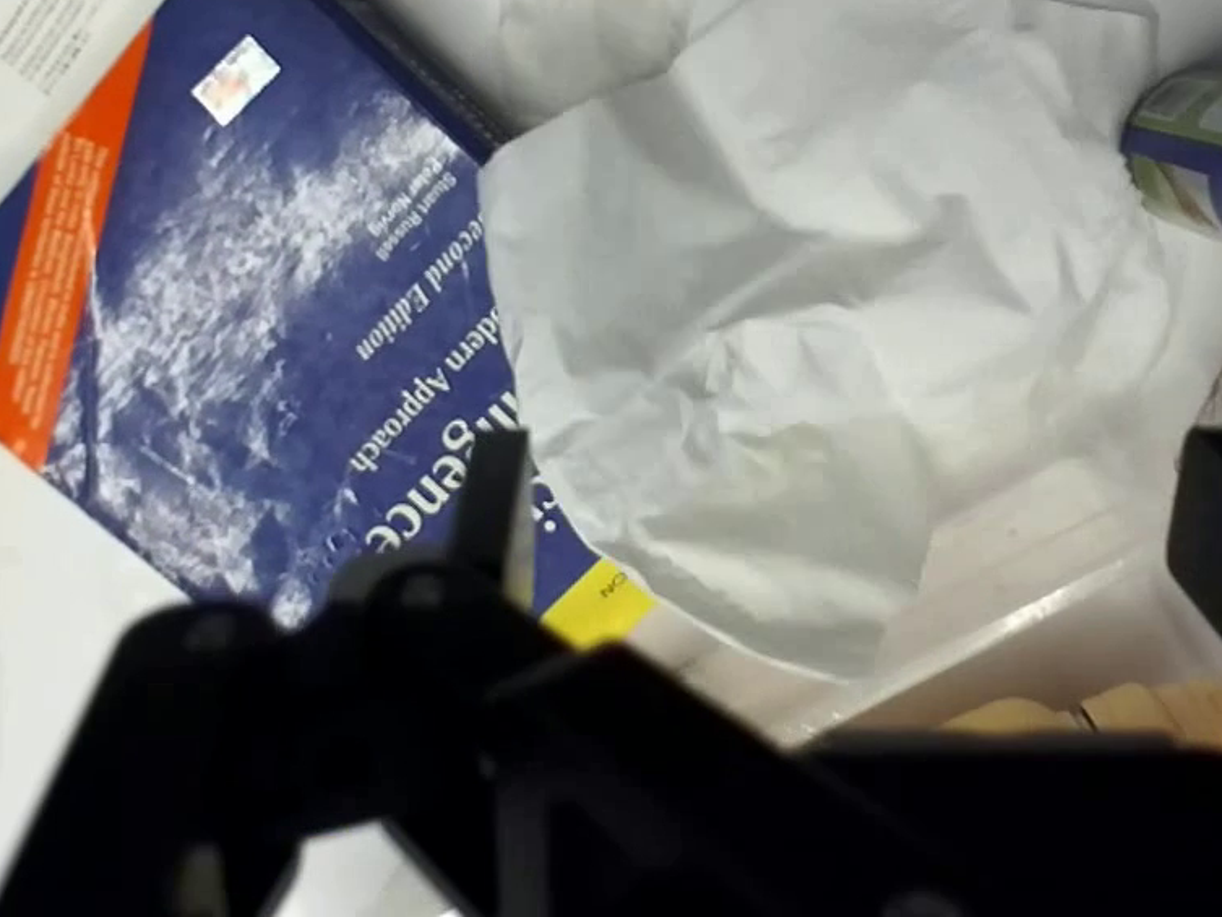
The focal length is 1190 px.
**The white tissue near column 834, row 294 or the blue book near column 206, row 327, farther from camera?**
The blue book

